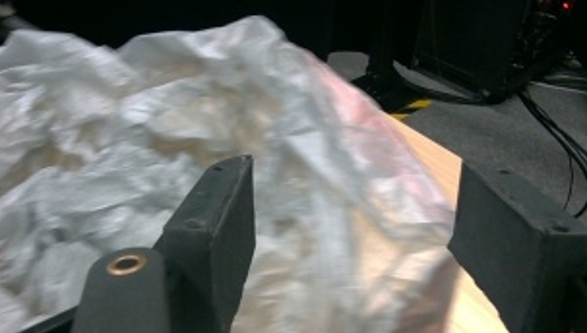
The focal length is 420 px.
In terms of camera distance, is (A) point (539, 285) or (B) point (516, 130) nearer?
(A) point (539, 285)

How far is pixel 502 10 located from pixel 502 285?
5.863 ft

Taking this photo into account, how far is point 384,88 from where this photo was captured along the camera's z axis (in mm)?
1844

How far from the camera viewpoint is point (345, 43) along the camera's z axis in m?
1.883

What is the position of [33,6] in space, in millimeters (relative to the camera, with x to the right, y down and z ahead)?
(-604, -374, 1009)

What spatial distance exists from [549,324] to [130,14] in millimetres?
1280

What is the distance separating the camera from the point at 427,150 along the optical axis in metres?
0.645

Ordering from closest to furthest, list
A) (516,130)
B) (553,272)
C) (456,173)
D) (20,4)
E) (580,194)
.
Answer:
(553,272)
(456,173)
(20,4)
(580,194)
(516,130)

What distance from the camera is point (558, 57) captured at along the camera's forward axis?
1904 millimetres

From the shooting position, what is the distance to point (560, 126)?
165.1 cm

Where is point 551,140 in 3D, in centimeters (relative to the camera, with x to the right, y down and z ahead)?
(101.8, -10.3, 159.5)

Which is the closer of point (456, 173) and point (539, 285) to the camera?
point (539, 285)

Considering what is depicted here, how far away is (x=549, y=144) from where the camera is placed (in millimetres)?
1577

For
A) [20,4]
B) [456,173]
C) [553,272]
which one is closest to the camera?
[553,272]

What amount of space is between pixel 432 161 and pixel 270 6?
41.67 inches

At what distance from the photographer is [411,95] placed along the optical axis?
1.846 m

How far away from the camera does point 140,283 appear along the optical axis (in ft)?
0.205

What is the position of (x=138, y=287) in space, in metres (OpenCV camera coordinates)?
(-0.022, 0.017, 0.062)

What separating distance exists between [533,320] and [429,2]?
189.7 cm

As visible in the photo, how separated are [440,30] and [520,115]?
498 millimetres

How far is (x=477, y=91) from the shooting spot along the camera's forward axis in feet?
5.938

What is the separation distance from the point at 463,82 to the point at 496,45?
0.224 m

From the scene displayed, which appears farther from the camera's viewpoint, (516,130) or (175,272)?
(516,130)
